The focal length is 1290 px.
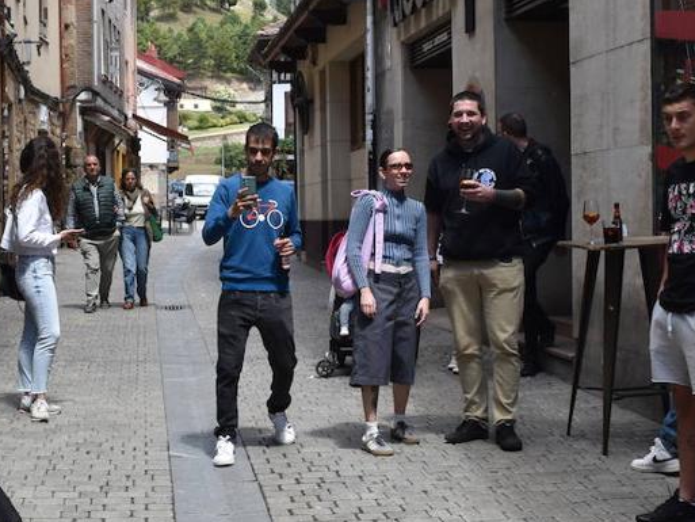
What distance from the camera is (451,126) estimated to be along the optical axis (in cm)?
746

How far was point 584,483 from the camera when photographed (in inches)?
259

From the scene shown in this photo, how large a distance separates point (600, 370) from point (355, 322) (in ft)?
8.26

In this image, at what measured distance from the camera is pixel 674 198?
5797mm

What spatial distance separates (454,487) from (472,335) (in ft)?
4.24

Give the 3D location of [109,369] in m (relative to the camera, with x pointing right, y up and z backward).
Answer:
(-1.97, -0.90, -10.54)

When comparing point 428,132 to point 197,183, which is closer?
point 428,132

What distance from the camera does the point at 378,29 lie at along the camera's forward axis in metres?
16.6

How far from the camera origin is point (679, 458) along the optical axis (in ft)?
19.3

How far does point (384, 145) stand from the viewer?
16.3 m

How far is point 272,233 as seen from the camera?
23.4 feet

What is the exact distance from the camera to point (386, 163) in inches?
297

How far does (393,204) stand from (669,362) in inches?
85.9

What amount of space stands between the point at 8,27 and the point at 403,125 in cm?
663

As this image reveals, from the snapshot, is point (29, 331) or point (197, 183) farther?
point (197, 183)

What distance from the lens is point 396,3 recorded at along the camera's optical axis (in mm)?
15474

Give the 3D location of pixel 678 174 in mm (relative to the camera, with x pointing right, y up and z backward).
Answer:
(1411, 374, -5799)

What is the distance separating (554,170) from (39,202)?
3.76 m

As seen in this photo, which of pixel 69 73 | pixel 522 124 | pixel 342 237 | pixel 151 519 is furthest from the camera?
pixel 69 73

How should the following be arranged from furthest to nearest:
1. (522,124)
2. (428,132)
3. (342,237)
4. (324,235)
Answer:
(324,235)
(428,132)
(522,124)
(342,237)

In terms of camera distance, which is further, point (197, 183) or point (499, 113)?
point (197, 183)

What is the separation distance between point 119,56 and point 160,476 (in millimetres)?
36557

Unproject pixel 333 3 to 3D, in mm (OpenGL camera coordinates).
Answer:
(-203, 3615, -18284)
